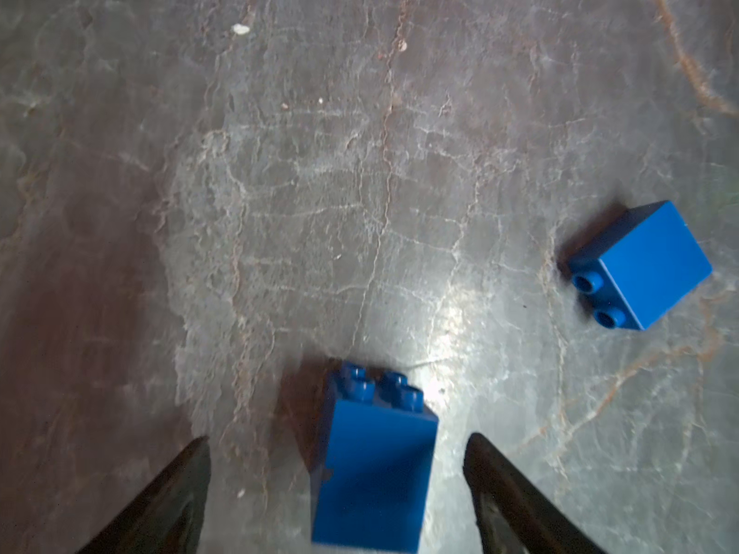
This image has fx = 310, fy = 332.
Q1. what depth is the blue lego at [372, 470] at
A1. 0.091 m.

Q2. How far is pixel [405, 399] from where the picture was taken?
A2. It's 0.097 m away.

Q3. What's the depth to pixel [366, 263]?
A3. About 0.124 m.

